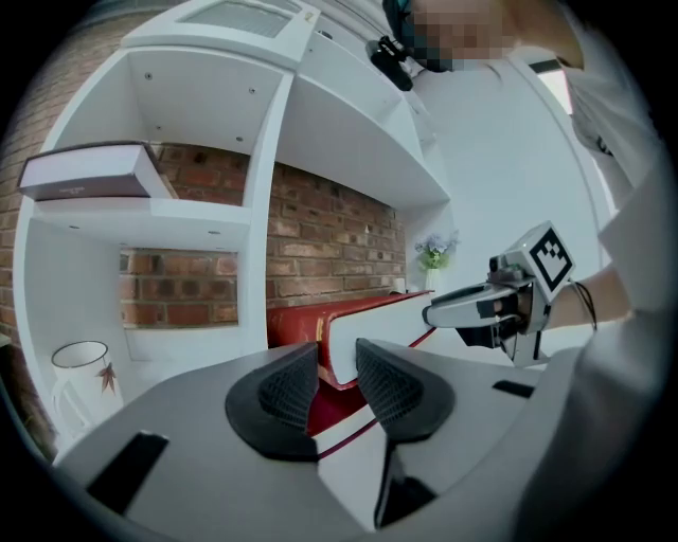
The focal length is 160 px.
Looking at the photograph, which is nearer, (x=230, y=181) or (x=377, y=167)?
(x=230, y=181)

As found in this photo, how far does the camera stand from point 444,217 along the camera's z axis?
0.59 meters

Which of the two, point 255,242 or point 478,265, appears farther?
point 478,265

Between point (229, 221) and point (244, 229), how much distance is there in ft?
0.07

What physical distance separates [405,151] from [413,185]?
18.9 centimetres

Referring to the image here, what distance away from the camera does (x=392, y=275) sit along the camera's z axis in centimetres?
78.1

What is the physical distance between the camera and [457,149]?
0.52m

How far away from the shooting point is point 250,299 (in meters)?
0.13

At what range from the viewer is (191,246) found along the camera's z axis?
0.21 metres

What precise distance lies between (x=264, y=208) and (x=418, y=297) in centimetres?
18.8

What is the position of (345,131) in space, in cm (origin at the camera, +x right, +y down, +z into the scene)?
(1.8, -29.6, 28.5)

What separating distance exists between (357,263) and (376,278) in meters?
0.14

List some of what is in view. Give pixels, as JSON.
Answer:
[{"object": "white cup", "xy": [79, 369]}]

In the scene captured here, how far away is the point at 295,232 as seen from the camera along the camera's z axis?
47.7 cm

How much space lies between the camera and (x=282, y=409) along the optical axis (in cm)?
6.9

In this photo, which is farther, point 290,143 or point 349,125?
point 290,143

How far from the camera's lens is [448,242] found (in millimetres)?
536

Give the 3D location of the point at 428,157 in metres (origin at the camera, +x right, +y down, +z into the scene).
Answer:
(0.428, -0.523, 0.605)
